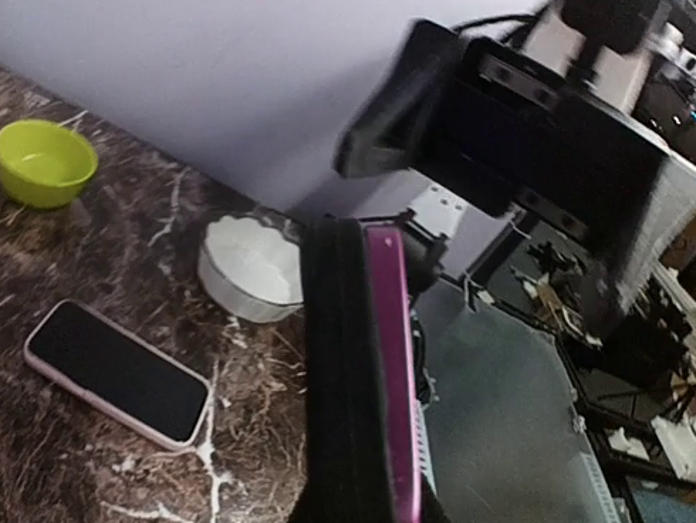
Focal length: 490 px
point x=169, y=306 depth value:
454 mm.
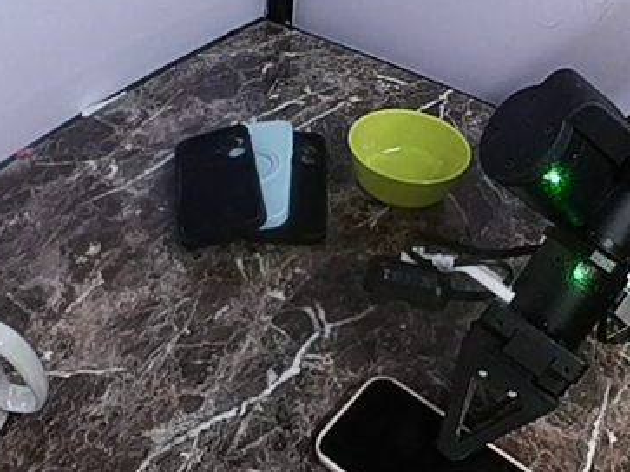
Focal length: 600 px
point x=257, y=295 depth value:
462 mm.
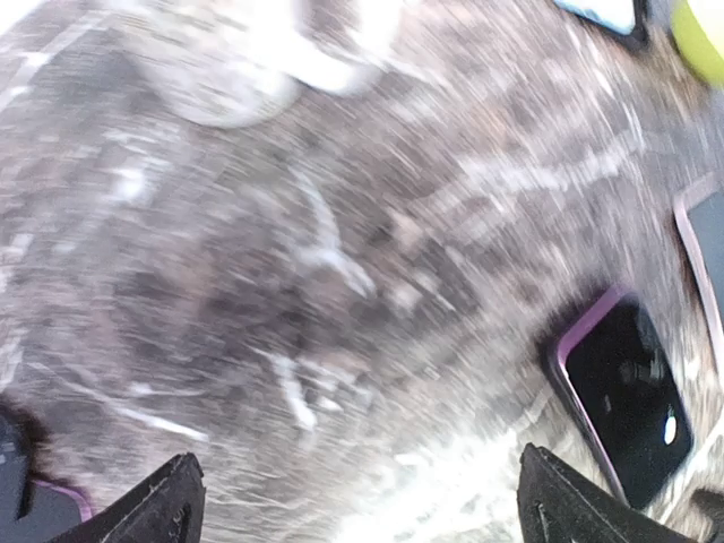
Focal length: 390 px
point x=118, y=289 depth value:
181 mm.
